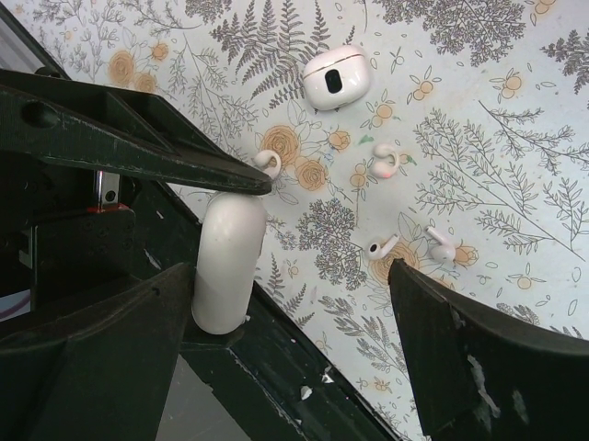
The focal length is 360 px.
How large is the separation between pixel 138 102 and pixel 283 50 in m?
0.20

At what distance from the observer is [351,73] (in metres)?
0.29

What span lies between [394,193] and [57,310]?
0.807 ft

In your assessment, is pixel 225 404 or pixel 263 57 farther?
pixel 225 404

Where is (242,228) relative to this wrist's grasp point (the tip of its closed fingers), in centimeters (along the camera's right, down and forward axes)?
(-1.9, -1.8, -0.9)

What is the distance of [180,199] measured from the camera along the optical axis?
0.39 meters

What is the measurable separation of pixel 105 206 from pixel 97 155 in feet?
0.22

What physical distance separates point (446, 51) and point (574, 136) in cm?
11.1

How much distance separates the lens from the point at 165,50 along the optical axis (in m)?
0.38

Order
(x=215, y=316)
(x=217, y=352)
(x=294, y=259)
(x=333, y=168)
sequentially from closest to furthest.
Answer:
(x=215, y=316) → (x=333, y=168) → (x=294, y=259) → (x=217, y=352)

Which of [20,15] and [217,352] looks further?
[20,15]

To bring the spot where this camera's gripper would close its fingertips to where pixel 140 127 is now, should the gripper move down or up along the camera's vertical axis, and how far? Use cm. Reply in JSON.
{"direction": "up", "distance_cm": 5.8}

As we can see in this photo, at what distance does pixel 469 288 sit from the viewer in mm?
287

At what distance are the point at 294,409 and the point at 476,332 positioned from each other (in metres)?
0.32

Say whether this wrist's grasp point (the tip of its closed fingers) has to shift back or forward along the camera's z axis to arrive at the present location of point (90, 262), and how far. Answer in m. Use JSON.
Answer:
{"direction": "forward", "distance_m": 0.028}

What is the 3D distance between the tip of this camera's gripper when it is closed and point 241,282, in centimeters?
2.1

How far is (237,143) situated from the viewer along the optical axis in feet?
1.16

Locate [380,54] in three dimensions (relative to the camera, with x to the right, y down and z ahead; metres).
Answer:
(0.071, -0.141, 0.298)

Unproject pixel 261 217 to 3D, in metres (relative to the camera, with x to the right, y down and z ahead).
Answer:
(-0.013, -0.003, 0.147)

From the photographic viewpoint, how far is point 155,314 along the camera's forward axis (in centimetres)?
10.9

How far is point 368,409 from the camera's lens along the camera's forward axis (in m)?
0.33

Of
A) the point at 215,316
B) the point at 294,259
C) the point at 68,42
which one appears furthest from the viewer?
the point at 68,42

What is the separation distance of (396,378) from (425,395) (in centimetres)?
22.5

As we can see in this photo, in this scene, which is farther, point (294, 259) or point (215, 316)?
point (294, 259)

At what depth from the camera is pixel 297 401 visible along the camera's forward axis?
354mm

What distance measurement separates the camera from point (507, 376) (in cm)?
6.8

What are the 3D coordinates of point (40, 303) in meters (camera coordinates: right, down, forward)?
(-0.115, 0.036, 0.161)
